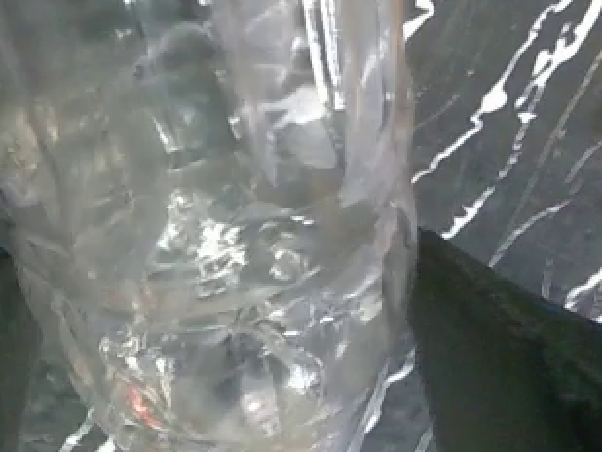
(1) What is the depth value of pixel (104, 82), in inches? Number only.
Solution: 4.7
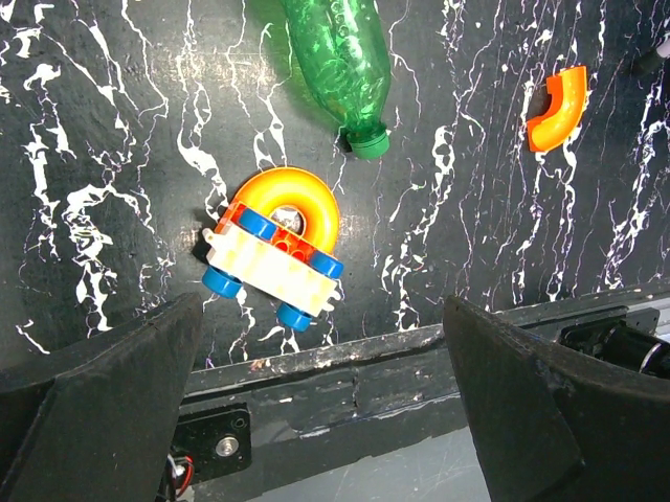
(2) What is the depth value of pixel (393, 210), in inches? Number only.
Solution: 14.7
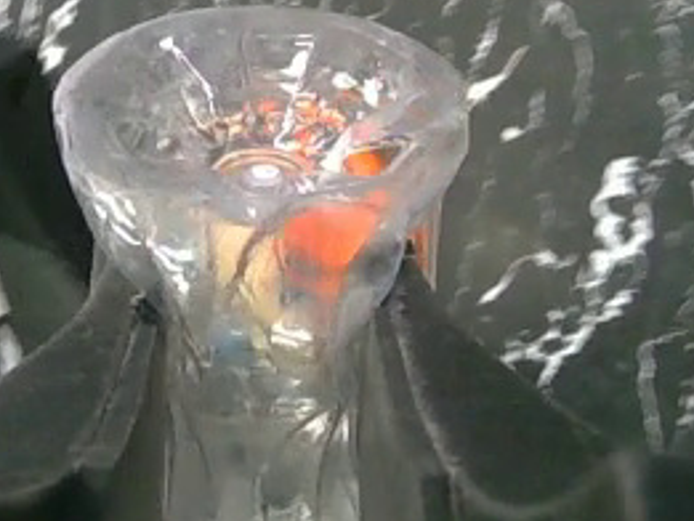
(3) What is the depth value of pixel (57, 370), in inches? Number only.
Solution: 4.0
